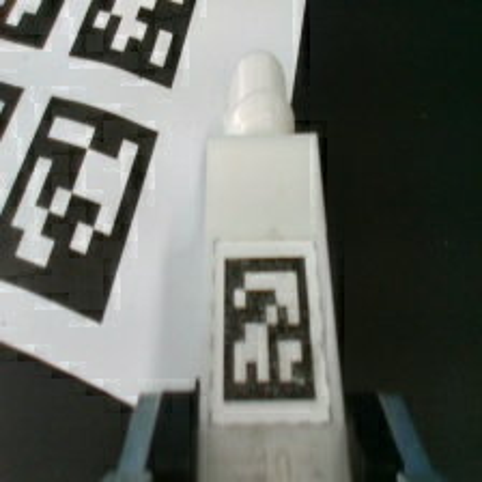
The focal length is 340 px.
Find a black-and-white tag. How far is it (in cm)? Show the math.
Pixel: (65, 220)
Edges: (13, 186), (129, 225)
Span in pixels = √((129 − 13)² + (225 − 186)²) = 122 px
Physical span ≈ 4.7 cm
Depth = focal length × physical span ÷ span in pixels = 340 × 4.7 ÷ 122 = 13.1 cm
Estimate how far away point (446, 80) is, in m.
0.14
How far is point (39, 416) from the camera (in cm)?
10.3
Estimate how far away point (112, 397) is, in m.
0.10
